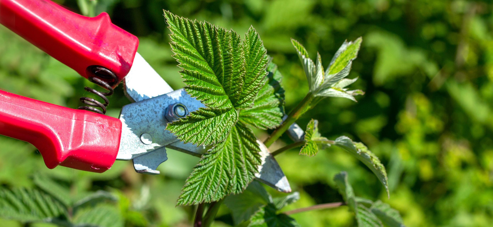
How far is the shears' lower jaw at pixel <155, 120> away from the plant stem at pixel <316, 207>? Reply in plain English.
approx 10 cm
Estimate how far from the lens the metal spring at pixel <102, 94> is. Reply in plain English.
Estimated at 21 cm.
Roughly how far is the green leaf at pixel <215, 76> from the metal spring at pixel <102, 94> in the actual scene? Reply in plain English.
Roughly 6 cm.
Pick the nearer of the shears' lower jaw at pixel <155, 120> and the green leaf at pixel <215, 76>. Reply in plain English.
The green leaf is nearer the lens.
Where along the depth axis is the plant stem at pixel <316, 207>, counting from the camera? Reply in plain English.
It's about 24 cm away.
